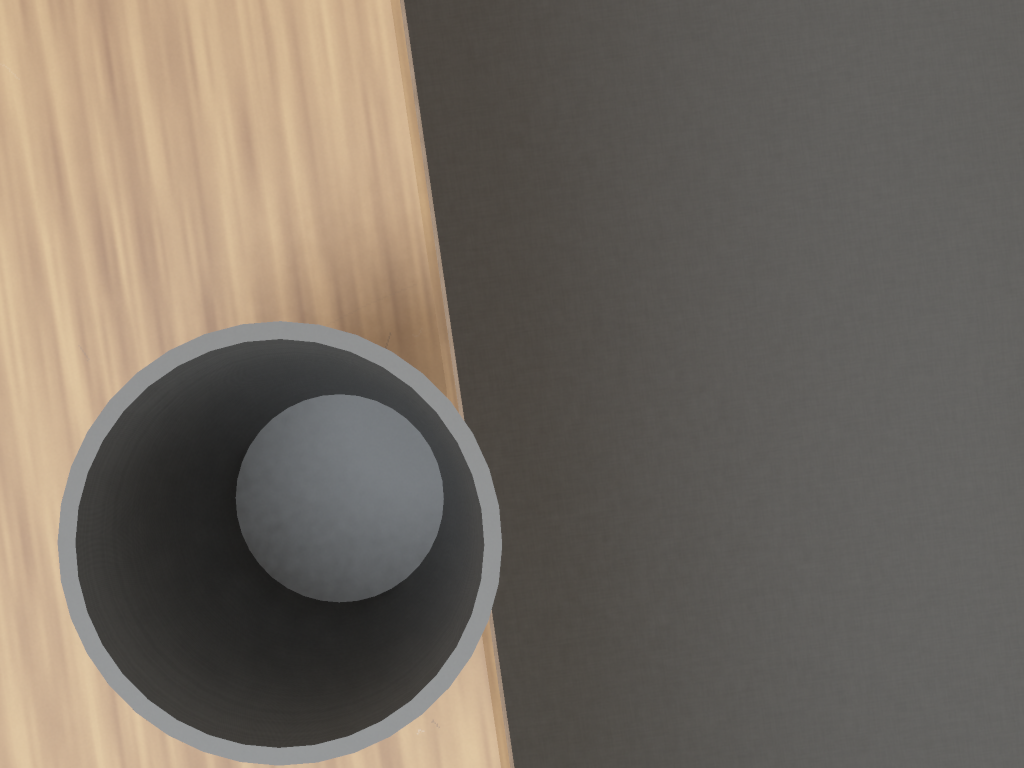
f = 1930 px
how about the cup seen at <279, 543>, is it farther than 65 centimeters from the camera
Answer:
Nope.
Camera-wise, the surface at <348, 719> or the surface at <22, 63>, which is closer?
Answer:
The surface at <348, 719>.
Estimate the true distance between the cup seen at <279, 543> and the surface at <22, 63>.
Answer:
12.2 centimeters.
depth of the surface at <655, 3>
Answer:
113.6 centimeters.
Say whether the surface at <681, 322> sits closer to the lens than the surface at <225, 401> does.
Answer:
Nope.
